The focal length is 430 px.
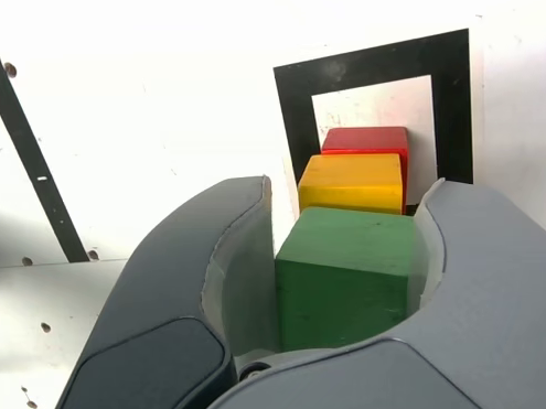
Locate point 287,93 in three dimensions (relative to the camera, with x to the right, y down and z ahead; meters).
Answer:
(0.008, -0.061, 0.239)

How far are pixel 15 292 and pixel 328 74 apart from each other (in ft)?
1.024

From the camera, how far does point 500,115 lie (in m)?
0.218

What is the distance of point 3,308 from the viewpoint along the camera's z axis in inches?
14.55

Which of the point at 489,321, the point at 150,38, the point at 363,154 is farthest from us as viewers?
the point at 150,38

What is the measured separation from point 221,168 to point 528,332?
220 mm

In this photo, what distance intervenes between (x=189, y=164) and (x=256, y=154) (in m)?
0.045

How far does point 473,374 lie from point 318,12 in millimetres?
202

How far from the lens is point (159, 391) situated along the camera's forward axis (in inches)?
2.47

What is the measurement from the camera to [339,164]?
0.188 metres

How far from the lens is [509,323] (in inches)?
2.48

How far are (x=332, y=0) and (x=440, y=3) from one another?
51mm

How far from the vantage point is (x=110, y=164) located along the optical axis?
0.930 feet

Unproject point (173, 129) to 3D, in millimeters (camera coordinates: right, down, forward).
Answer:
(-60, -45, 263)

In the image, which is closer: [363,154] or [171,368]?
[171,368]

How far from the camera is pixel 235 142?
10.11 inches

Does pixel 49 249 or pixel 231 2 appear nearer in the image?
pixel 231 2

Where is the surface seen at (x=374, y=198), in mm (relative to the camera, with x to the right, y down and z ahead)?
(39, -2, 165)

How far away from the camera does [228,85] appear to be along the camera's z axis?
0.244 m

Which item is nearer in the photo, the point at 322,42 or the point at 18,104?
the point at 322,42

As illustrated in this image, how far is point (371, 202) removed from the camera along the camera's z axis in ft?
0.544

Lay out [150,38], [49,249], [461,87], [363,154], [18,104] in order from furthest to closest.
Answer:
[49,249], [18,104], [150,38], [461,87], [363,154]
